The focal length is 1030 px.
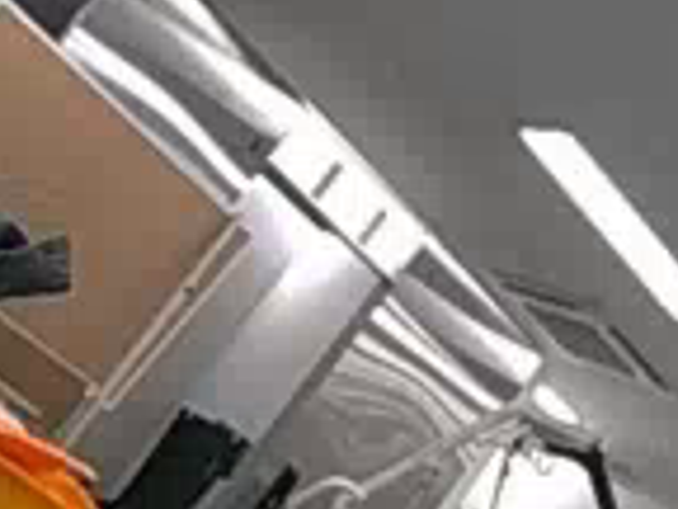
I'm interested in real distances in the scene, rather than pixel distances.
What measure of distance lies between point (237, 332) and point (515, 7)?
2781mm

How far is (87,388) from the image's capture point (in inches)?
147.78

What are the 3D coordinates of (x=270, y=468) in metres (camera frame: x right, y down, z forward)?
(-0.366, 1.094, 5.285)

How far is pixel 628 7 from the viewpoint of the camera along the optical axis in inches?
122.02

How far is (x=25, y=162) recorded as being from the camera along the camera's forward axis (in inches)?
137.01

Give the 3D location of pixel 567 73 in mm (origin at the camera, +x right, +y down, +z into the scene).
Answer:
(746, -611, 3559)

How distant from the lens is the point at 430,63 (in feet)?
13.31

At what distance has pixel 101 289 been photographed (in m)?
3.72

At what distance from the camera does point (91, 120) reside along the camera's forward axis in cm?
358.5

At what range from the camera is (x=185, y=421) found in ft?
18.06

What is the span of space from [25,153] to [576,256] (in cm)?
249.2

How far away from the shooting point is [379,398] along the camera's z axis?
17.886 feet

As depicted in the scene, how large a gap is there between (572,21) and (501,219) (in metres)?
1.68

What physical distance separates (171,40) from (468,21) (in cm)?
152.9

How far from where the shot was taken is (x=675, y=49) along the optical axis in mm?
3147

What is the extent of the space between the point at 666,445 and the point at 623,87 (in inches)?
123.01

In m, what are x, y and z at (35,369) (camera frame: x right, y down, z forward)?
(-1.112, 0.425, 3.639)
